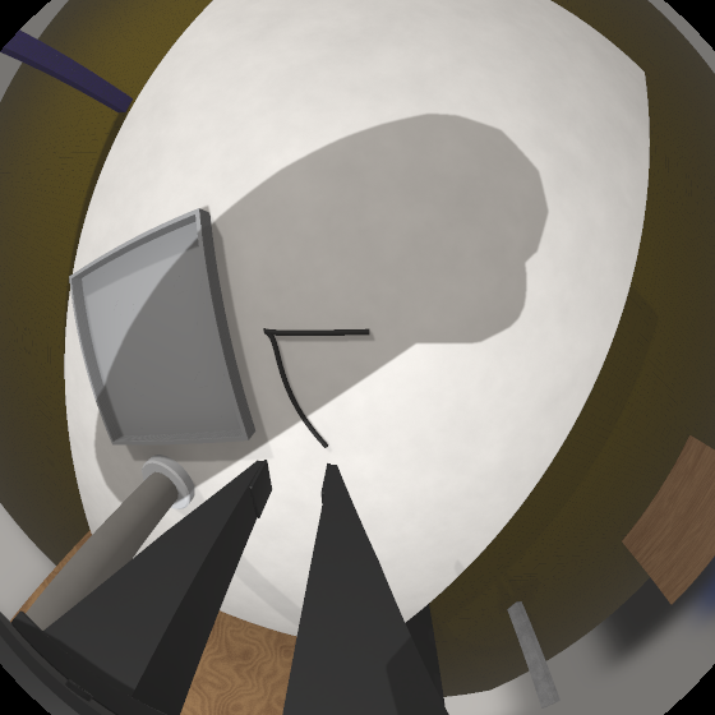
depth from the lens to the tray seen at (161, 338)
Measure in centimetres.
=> Approx. 30.2 cm.
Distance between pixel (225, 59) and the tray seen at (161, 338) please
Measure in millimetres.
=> Approx. 391 mm.
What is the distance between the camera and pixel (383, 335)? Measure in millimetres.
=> Approx. 298 mm.
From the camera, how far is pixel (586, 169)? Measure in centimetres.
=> Approx. 23.9 cm.
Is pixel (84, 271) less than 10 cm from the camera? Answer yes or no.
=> No.
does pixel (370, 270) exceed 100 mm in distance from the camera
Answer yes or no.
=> Yes.
